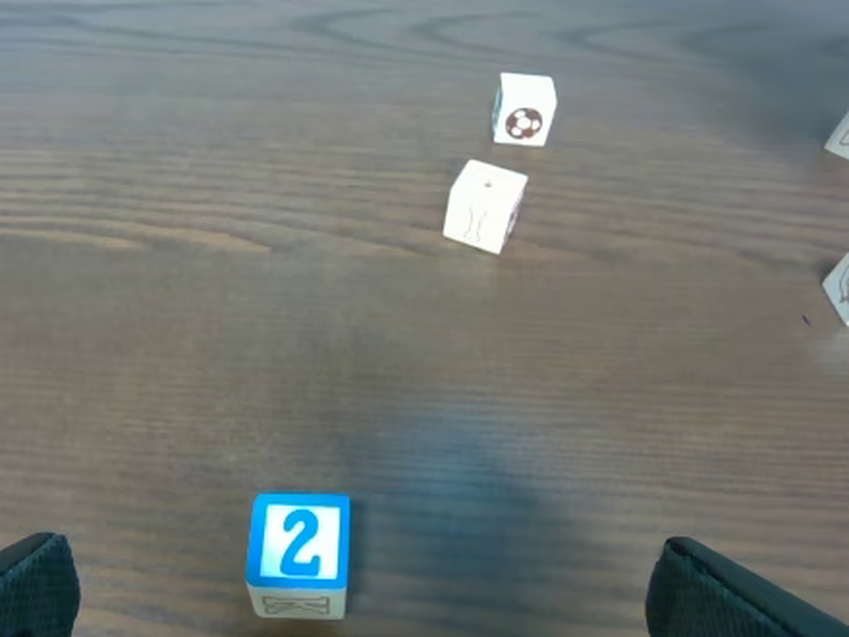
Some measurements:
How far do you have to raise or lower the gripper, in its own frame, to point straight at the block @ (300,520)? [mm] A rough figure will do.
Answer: Down 59 mm
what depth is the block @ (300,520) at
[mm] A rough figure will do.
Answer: About 190 mm
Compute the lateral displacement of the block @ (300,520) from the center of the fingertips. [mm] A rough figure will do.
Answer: Left 17 mm
